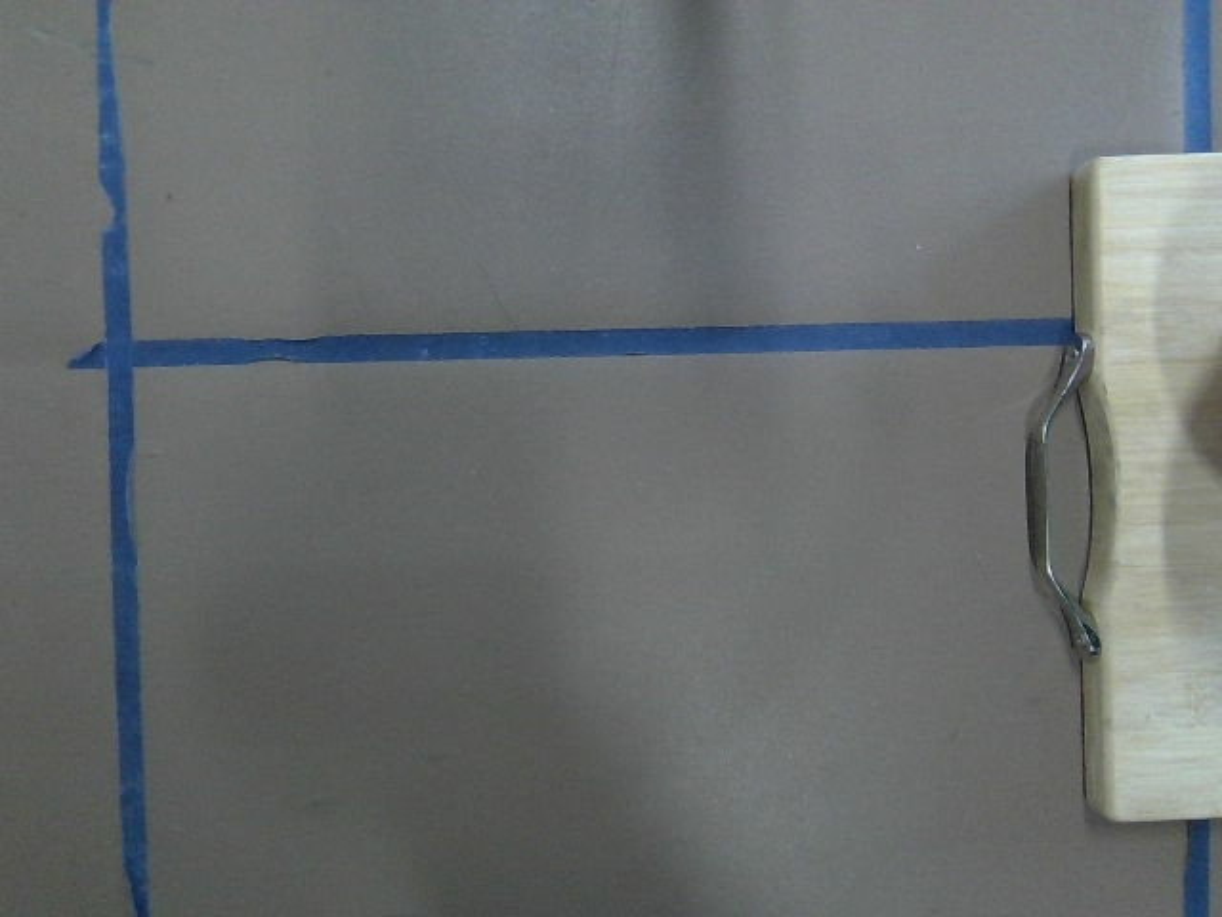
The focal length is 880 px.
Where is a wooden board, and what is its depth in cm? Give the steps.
Location: (1148, 211)
Edges: (1147, 157), (1147, 818)
Apparent span = 818 - 157 = 661 px
True span ≈ 23.7 cm
Depth = focal length * true span / apparent span = 880 * 23.7 / 661 = 31.6 cm
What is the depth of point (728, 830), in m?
0.334
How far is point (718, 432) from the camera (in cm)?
33.0
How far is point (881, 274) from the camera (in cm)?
32.8
